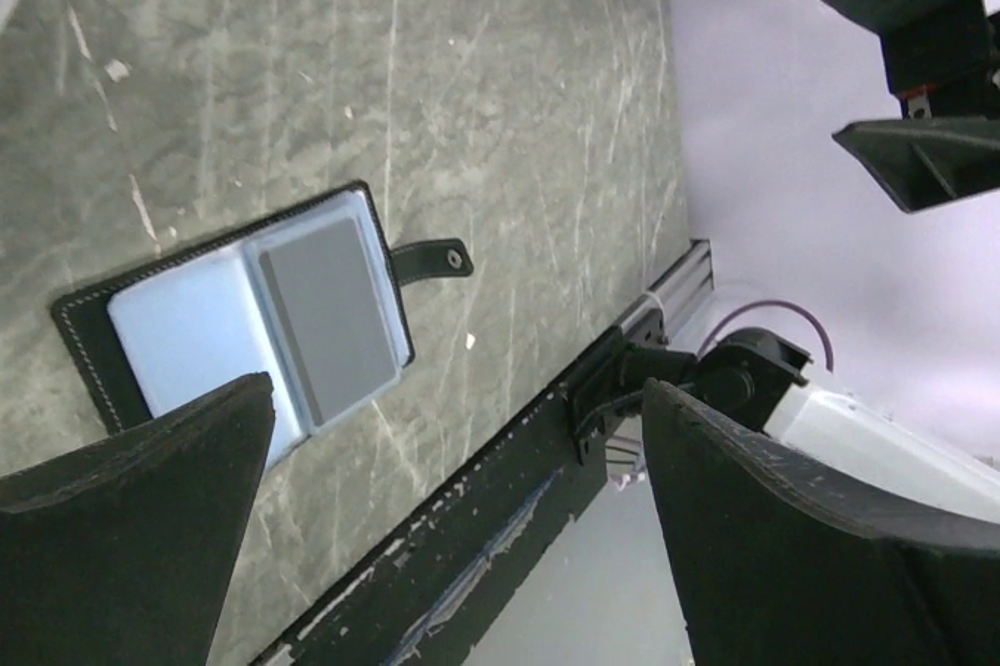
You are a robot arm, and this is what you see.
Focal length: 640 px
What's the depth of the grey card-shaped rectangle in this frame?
Depth: 290 millimetres.
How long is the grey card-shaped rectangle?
Around 84 millimetres long.
